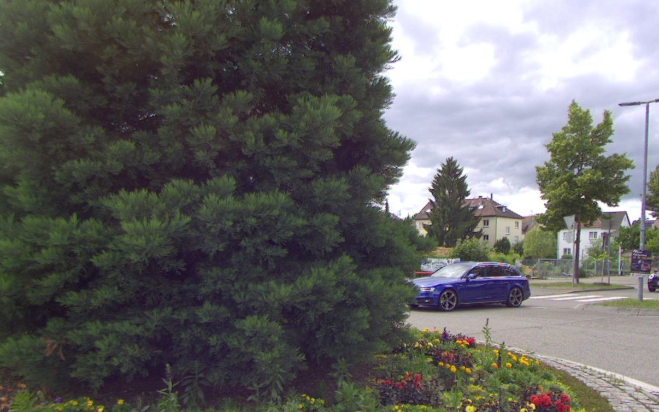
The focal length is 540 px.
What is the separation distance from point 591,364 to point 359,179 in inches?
198

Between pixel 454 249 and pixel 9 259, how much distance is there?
29.1 meters

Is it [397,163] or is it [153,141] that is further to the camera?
[397,163]

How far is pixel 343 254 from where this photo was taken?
16.0ft

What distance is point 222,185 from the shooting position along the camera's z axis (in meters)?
4.54

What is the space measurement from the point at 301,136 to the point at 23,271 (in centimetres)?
269

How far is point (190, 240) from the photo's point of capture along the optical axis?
4758 mm

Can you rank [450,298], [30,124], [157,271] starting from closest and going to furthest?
[30,124], [157,271], [450,298]

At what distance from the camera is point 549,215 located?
29499 millimetres

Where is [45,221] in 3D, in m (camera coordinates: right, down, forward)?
(-2.27, 0.12, 4.22)

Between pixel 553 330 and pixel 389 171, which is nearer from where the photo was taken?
pixel 389 171

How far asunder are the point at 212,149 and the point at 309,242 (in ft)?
4.03

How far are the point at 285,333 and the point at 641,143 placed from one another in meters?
16.6

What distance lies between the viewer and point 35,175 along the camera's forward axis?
474 centimetres

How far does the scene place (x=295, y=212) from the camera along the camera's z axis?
4.99 metres

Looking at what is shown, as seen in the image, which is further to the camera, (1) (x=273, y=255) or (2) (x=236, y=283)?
(1) (x=273, y=255)

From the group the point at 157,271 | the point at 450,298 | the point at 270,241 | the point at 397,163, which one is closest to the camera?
the point at 157,271

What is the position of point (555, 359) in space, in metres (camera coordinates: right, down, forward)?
(3.01, 1.97, 7.13)

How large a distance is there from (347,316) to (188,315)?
4.59ft

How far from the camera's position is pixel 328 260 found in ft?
15.8

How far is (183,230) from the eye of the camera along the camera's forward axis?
4.46m

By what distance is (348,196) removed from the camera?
537cm

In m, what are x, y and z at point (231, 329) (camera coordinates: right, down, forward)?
(-0.76, 0.92, 4.12)
